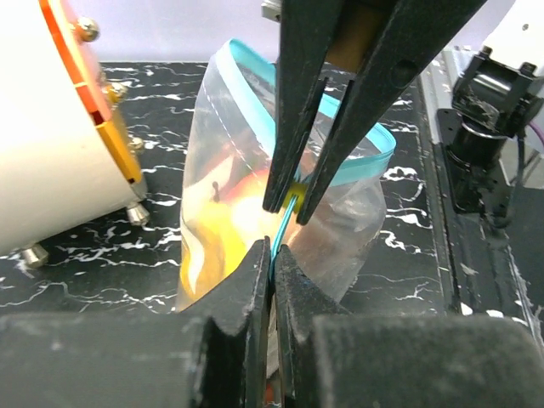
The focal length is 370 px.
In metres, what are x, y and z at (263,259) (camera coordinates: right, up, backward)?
(-0.003, -0.019, -0.125)

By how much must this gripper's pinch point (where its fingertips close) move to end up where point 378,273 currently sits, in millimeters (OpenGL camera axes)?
(118, -57, -255)

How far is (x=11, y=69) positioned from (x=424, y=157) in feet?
1.564

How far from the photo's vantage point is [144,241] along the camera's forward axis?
45.5 centimetres

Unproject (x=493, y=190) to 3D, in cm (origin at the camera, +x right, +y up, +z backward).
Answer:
(27.7, 1.6, -45.3)

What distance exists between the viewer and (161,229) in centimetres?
46.4

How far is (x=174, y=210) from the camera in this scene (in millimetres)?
481

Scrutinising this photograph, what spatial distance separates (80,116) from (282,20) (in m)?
0.258

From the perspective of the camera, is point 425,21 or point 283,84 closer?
point 425,21

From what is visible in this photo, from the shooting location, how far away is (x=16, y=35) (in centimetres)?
29.4

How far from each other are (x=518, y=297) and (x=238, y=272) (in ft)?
1.257

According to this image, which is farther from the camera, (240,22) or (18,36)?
(240,22)

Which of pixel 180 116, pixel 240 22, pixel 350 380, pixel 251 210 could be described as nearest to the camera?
pixel 350 380

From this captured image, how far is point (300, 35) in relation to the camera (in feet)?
0.381

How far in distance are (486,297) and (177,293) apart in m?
0.331

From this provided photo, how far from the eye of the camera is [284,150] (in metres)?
0.144

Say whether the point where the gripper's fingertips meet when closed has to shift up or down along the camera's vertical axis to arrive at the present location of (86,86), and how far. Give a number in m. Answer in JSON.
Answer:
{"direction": "up", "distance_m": 0.118}

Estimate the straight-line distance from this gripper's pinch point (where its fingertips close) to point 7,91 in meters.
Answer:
0.276

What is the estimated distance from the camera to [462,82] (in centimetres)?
41.3

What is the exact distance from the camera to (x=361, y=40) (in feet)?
0.400

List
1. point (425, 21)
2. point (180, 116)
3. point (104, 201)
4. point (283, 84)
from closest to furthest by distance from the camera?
point (425, 21) → point (283, 84) → point (104, 201) → point (180, 116)

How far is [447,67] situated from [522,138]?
0.250 m

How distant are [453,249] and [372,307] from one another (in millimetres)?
124

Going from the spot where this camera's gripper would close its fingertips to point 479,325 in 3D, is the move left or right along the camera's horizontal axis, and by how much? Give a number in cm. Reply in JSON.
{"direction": "right", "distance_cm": 1.9}

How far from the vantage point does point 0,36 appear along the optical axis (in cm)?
29.3

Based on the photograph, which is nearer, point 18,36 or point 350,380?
point 350,380

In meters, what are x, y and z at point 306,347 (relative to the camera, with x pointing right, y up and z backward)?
(0.004, -0.016, -0.040)
